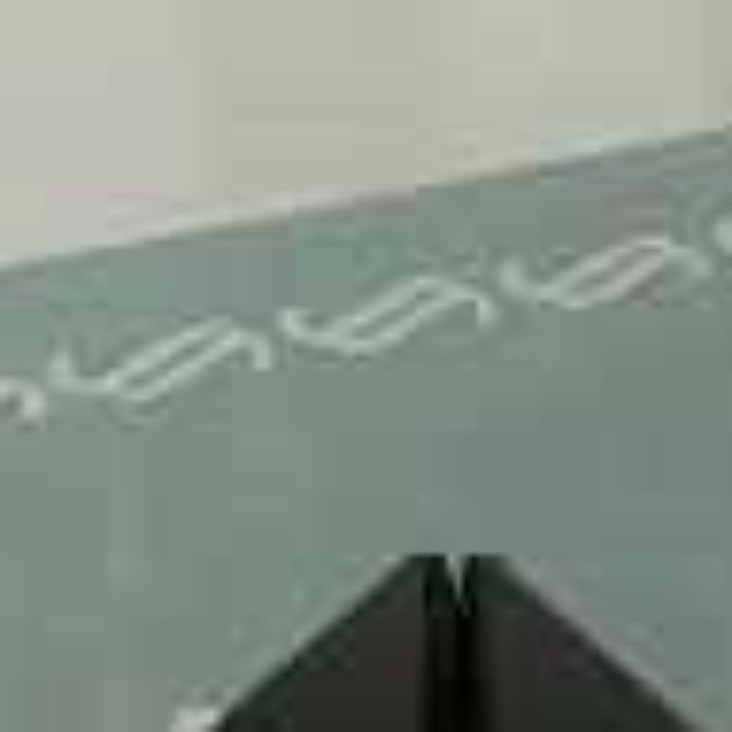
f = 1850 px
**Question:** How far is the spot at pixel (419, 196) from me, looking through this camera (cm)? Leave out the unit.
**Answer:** 28.7

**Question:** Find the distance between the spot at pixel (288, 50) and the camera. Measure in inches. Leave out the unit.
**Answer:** 11.0

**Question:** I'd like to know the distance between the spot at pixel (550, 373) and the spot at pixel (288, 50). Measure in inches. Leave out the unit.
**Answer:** 2.6

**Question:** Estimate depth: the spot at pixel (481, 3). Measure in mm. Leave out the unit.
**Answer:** 282

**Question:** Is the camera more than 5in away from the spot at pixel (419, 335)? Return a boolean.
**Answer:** True

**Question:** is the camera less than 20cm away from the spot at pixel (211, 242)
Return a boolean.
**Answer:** False

